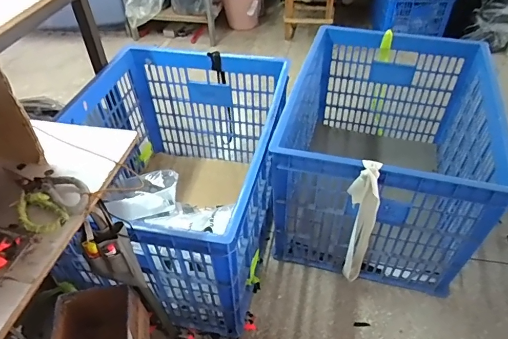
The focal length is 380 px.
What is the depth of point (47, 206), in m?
0.575
